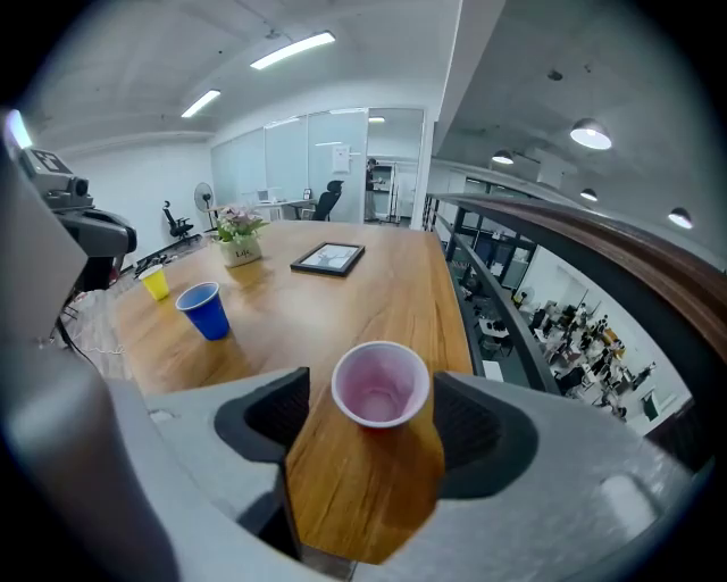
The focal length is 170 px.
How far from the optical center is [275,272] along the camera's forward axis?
433 millimetres

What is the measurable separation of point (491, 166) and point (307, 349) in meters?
6.33

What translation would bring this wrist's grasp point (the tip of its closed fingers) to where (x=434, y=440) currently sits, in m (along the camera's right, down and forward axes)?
(0.078, 0.112, 0.032)

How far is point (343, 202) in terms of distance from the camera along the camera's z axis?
10.116 ft

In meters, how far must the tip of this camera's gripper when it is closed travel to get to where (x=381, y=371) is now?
0.07

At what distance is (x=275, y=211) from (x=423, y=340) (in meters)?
4.26

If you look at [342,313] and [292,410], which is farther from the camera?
[342,313]

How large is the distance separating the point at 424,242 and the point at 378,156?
15.114 feet

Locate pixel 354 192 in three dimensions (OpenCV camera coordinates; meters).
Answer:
(-0.236, -1.718, 2.943)

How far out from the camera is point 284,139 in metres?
2.64

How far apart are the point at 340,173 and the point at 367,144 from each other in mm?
707

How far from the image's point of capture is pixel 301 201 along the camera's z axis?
2.77 meters

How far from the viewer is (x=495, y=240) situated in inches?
186.79

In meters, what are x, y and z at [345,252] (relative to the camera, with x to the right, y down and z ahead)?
(-0.069, -0.104, 0.537)

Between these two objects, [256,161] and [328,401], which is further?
[256,161]

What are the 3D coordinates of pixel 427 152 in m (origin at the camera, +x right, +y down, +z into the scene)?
(0.985, -2.180, 2.323)

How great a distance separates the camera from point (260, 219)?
1.424 ft

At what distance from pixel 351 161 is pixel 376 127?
1.96 meters

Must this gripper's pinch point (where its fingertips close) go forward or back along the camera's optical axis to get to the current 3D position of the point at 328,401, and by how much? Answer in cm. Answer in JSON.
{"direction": "forward", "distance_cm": 6.8}

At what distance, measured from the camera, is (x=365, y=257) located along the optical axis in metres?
0.53

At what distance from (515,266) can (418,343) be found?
6668mm

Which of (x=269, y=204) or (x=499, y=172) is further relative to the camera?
(x=499, y=172)

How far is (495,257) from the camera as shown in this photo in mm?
5013

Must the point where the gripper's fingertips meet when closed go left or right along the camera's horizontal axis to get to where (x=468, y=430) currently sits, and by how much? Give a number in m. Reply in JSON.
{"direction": "right", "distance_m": 0.046}

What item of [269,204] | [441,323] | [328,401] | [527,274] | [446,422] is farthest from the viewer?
[527,274]

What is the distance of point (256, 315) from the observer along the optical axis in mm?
288

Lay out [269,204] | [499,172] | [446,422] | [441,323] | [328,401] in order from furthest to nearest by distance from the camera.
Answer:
1. [499,172]
2. [269,204]
3. [441,323]
4. [328,401]
5. [446,422]
